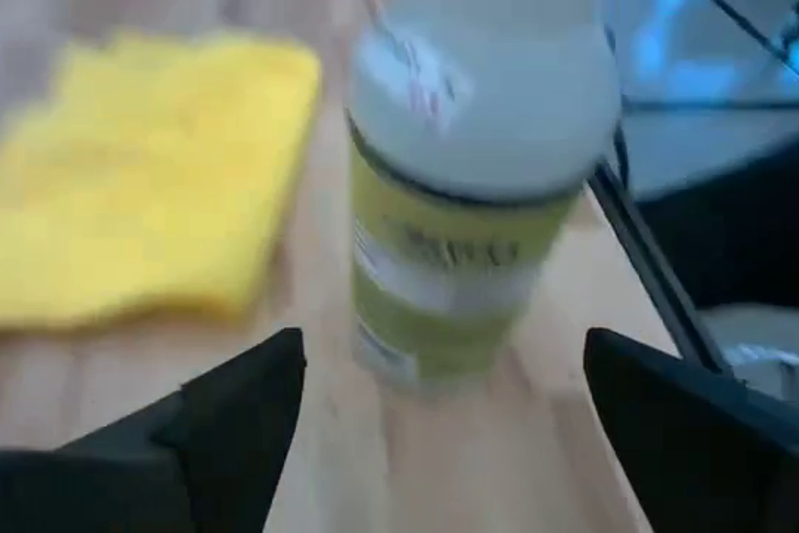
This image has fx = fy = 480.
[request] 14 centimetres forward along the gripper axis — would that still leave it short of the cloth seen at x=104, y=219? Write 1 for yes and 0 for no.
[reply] 0
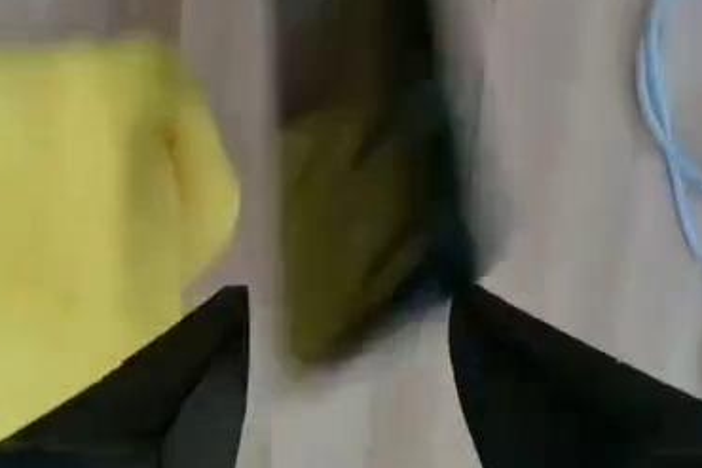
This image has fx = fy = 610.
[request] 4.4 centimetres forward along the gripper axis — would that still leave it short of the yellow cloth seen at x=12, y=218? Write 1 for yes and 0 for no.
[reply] 1
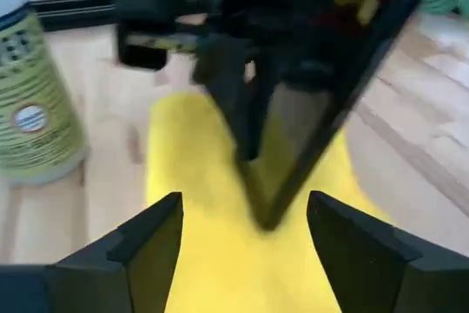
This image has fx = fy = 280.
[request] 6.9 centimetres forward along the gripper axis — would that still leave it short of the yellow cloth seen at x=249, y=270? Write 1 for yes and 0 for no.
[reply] 0
